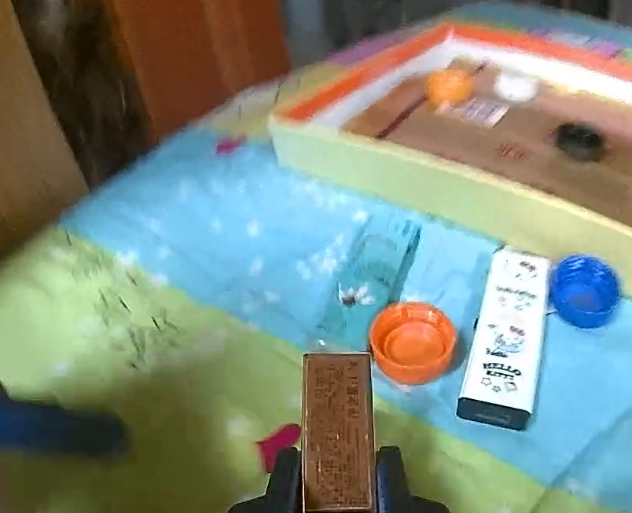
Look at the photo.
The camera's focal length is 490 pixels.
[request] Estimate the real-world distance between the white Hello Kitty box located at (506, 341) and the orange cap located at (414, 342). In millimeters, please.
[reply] Roughly 33 millimeters in a straight line.
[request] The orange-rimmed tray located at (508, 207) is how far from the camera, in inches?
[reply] It's roughly 7.8 inches from the lens.
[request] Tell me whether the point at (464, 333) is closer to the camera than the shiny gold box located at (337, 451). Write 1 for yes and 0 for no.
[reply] 0
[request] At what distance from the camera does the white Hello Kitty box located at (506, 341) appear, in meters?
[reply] Depth: 0.160 meters.
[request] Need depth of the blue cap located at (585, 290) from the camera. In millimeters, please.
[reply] Roughly 174 millimeters from the viewpoint.
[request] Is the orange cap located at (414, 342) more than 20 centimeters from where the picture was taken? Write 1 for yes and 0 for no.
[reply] 0
